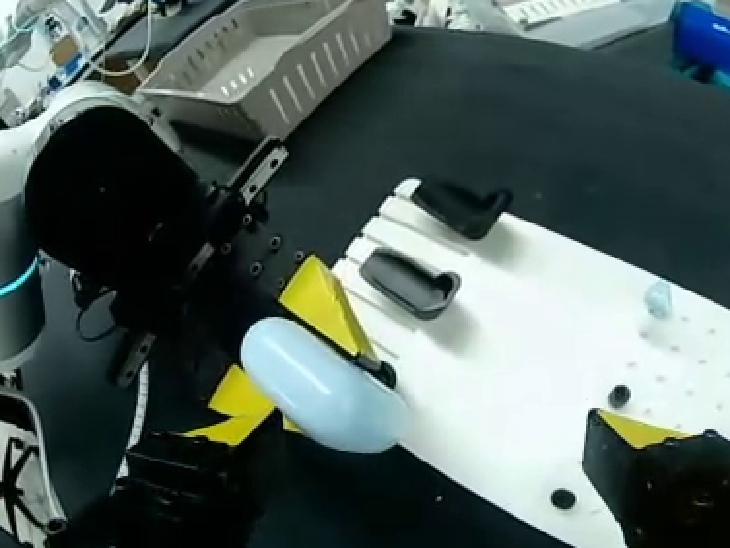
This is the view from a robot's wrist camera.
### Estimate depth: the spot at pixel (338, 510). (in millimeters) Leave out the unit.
213

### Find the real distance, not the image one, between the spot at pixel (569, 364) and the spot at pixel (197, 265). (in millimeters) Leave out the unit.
191

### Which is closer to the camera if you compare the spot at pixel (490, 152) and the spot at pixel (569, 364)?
spot at pixel (569, 364)

